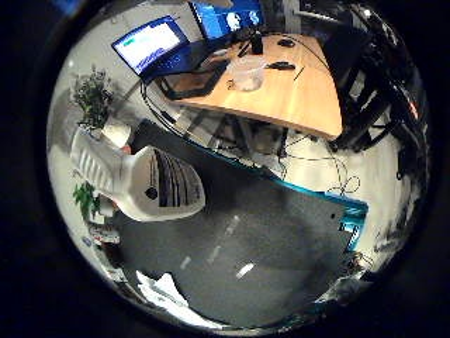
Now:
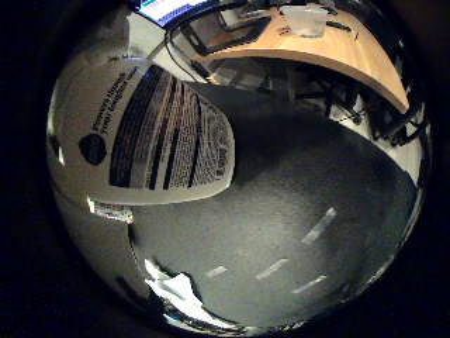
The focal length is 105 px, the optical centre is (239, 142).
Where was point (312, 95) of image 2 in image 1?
hidden
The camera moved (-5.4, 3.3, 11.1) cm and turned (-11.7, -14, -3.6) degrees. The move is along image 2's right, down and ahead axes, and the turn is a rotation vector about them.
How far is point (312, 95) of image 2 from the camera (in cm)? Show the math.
In image 1: hidden, so can't triangulate
Depth by eye ≈ 75.7 cm
